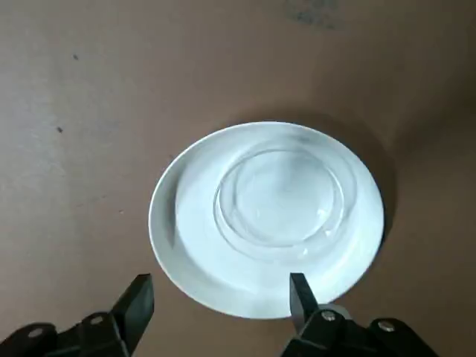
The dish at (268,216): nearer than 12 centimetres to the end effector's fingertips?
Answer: yes
